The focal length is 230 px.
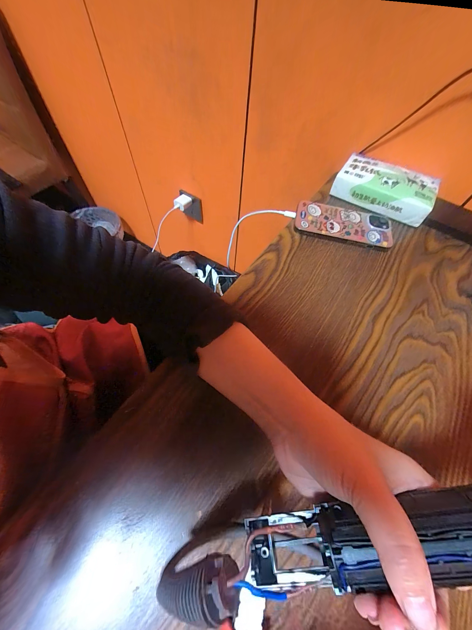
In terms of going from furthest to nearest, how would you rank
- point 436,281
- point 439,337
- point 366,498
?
1. point 436,281
2. point 439,337
3. point 366,498

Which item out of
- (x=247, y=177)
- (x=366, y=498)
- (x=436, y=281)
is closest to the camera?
(x=366, y=498)

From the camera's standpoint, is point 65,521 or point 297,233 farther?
point 297,233

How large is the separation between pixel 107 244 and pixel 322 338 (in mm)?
245

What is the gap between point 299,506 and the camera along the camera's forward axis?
18.8 centimetres

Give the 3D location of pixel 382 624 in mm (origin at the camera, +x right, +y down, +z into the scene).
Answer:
(62, 130, 97)

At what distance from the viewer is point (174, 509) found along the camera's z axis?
186 mm

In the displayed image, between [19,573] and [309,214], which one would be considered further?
[309,214]

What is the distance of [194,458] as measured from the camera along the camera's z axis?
0.677 ft

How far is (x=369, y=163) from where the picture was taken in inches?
13.84

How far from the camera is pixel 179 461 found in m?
0.204

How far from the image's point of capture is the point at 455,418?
228 millimetres

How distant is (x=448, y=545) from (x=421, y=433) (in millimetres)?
141

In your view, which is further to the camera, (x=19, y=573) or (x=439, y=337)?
(x=439, y=337)

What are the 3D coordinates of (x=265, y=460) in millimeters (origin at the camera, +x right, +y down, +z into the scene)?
(26, 128, 203)

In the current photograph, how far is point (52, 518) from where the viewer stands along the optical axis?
0.180 m

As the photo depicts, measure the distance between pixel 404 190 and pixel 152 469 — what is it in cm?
45.9

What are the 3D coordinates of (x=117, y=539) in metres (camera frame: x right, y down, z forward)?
(-0.091, 0.173, 0.177)

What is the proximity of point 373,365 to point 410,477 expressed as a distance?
0.133 meters

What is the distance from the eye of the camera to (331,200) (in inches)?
14.81

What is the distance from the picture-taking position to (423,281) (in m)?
0.306

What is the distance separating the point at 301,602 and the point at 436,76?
616 mm

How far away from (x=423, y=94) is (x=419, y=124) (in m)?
0.086
